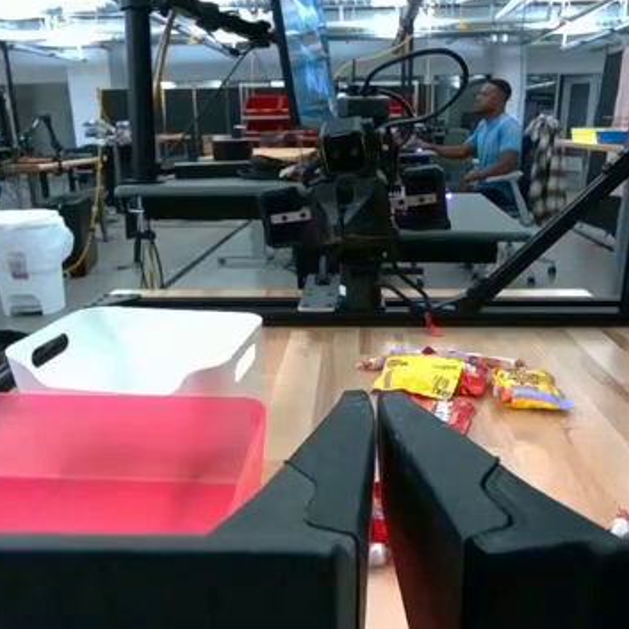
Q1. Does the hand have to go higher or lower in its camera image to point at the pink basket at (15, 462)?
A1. down

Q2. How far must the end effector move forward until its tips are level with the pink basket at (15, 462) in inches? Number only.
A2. 10.8

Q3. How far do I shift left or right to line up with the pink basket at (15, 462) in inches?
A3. left by 9.7

